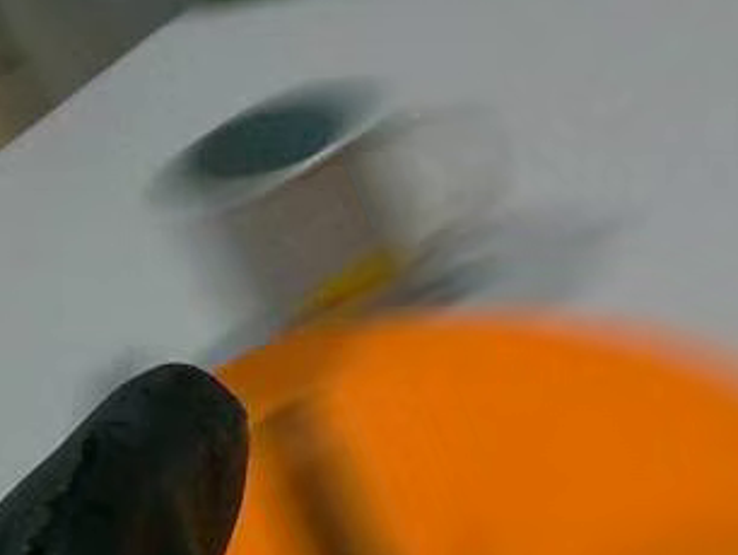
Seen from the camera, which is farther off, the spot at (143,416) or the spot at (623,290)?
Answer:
The spot at (623,290) is the more distant one.
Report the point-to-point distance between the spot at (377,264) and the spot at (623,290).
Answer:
~0.094 m
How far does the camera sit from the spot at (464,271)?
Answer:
I'd say 0.402 m.
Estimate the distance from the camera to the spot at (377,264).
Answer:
About 0.380 m from the camera.
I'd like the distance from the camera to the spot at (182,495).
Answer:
I'd say 0.086 m.
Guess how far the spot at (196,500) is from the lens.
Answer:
0.089 m, roughly.
